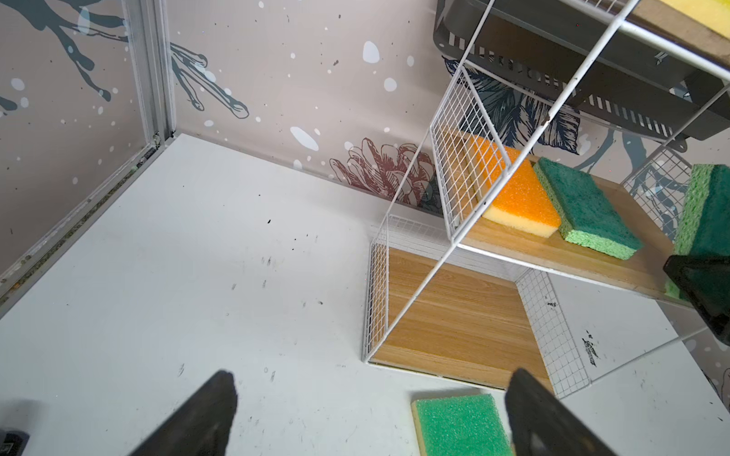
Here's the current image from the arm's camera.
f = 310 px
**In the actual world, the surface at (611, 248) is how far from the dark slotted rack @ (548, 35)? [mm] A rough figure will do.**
221

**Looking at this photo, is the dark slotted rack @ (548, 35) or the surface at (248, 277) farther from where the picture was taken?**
surface at (248, 277)

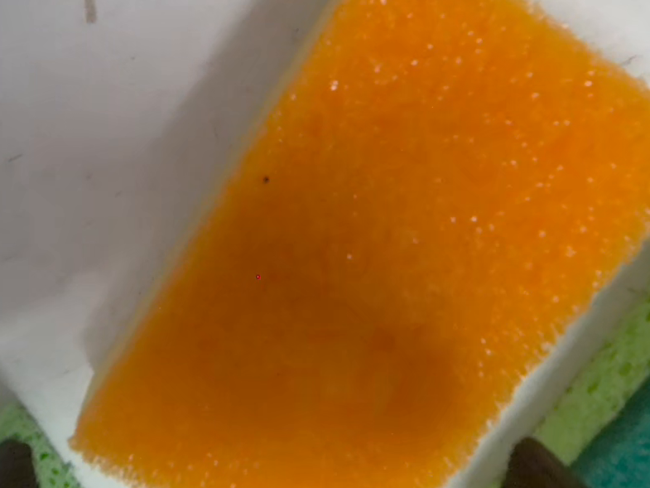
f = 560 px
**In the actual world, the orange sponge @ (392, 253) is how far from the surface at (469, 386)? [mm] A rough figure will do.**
29

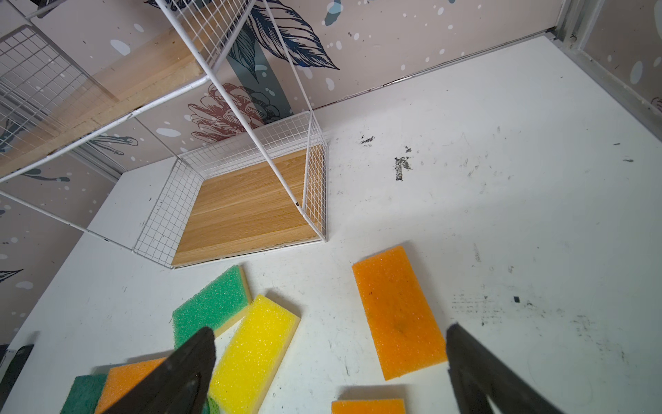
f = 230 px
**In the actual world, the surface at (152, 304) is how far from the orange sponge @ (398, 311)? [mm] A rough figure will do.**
416

